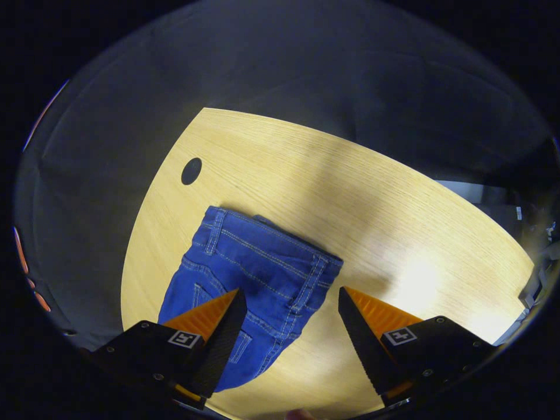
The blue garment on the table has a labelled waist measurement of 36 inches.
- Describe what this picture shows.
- A pair of folded blue jeans lies on a light wooden table, with the two black and orange jaws of a gripper reaching in from the bottom.
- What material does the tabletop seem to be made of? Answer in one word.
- Wood
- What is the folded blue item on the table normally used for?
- Wearing on the legs
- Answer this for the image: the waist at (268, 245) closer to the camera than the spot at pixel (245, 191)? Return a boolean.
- True
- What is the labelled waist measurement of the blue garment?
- 36 inches
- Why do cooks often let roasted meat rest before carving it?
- Resting lets the juices settle back through the meat so that fewer run out when it is cut.
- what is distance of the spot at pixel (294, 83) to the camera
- Roughly 36.8 cm
